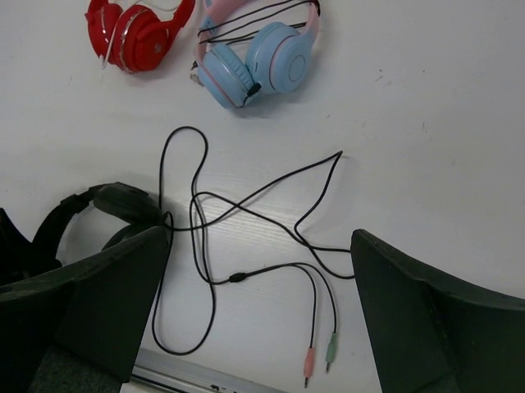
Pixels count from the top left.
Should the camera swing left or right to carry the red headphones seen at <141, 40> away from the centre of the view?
right
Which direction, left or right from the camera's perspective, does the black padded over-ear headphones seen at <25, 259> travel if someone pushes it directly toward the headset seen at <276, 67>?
right
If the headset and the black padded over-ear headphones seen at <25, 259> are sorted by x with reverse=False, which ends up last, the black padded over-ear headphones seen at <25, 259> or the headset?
the headset
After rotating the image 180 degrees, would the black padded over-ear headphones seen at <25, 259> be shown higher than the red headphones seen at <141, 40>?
yes
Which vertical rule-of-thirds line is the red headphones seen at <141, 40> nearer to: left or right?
left
